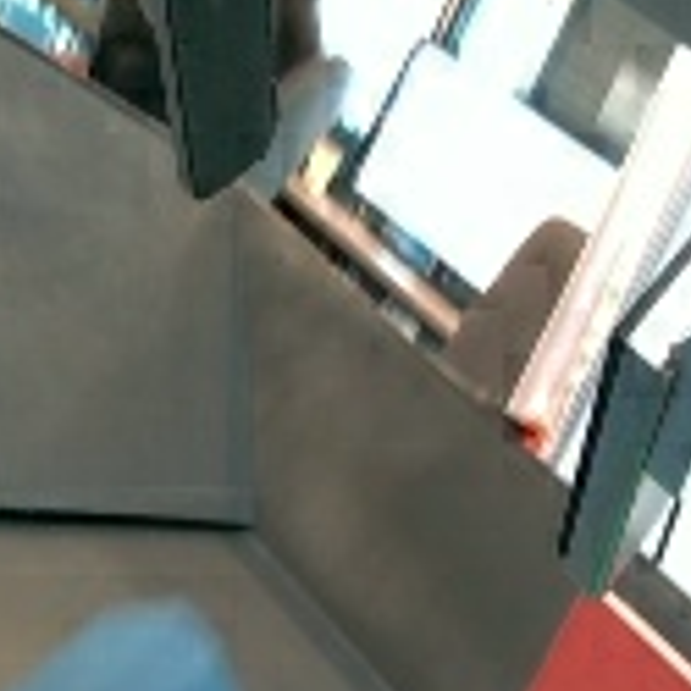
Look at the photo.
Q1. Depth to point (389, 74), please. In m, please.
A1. I'd estimate 3.181 m.

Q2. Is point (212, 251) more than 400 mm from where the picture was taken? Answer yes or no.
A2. yes

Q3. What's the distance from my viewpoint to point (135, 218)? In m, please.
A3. Around 0.566 m.

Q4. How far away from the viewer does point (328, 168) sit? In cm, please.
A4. Approximately 300.2 cm.

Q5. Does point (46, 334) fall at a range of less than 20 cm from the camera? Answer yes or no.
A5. no

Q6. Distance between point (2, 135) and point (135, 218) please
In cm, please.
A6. Close to 10.3 cm.

